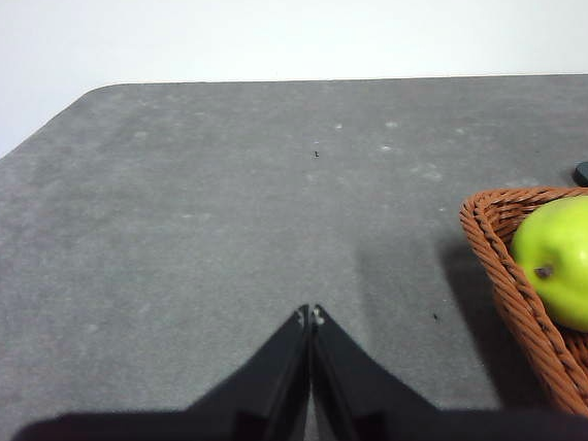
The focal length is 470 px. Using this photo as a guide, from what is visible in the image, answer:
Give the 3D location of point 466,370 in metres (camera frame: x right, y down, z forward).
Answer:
(0.095, 0.083, 0.256)

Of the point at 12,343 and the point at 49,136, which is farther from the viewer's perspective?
the point at 49,136

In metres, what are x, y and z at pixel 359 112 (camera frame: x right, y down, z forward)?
(0.084, -0.139, 0.603)

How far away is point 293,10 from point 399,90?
0.618 feet

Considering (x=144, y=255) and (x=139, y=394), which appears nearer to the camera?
(x=139, y=394)

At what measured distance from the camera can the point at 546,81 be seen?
687 mm

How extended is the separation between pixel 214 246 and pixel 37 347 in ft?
0.433

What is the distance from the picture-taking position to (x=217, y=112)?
618 mm

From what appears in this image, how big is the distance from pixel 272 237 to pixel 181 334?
11.3cm

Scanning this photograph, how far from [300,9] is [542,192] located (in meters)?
0.494

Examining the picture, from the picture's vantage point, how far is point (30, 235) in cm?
38.3

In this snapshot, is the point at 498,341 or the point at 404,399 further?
the point at 498,341

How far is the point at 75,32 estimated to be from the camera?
2.263 feet

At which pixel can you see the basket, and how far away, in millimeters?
[509,278], 221 millimeters

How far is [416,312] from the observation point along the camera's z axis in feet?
0.966

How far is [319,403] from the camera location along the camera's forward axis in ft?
0.363

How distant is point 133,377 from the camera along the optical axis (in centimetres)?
26.0

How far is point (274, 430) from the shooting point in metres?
0.079
